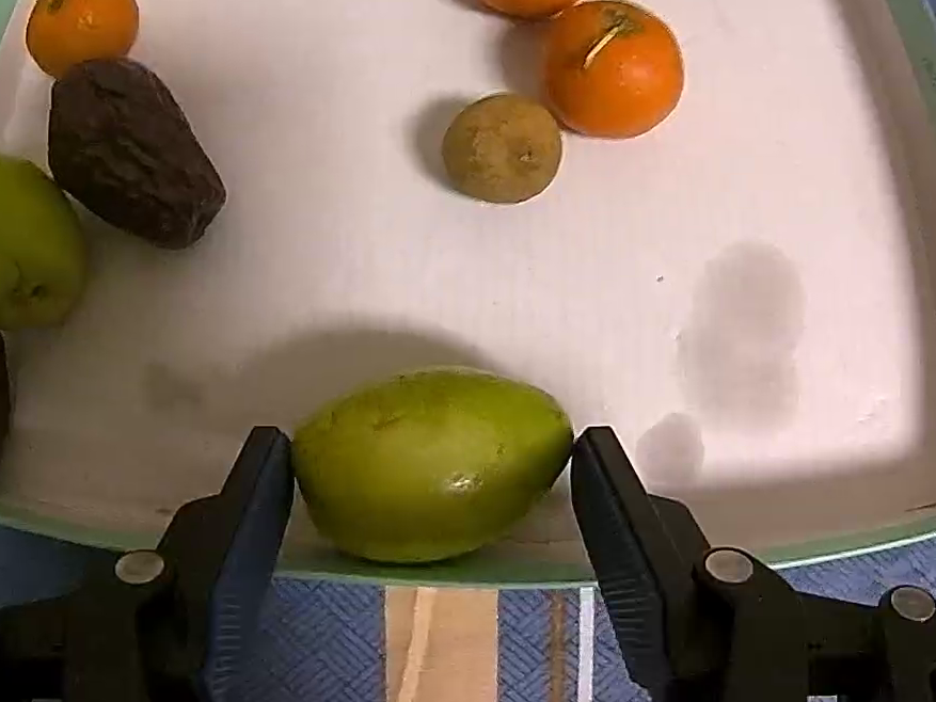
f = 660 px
Okay, and how long is the green avocado at column 427, row 463?
[A] 103 mm
[B] 50 mm
[C] 71 mm
[B] 50 mm

The dark avocado at column 124, row 150 is how far from the camera?
[A] 237 mm
[B] 80 mm
[C] 408 mm
[D] 138 mm
[D] 138 mm

Need depth of the tray from the camera.
[A] 225 mm
[B] 147 mm
[B] 147 mm

